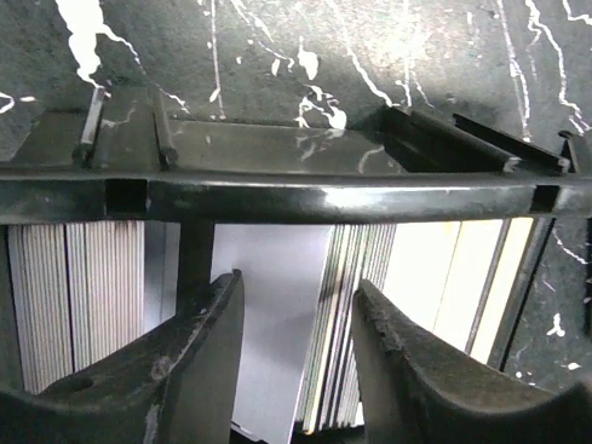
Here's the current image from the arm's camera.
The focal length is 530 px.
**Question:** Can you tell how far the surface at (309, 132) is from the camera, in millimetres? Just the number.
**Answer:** 171

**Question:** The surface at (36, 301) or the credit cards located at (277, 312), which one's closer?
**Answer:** surface at (36, 301)

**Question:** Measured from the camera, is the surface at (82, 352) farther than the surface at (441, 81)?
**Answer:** No

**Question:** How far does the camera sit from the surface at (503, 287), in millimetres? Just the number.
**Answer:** 170

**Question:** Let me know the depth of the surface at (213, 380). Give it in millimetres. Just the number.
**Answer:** 105

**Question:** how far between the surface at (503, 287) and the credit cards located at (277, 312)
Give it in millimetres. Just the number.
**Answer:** 76

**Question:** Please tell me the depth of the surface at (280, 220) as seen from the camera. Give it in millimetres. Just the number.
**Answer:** 99

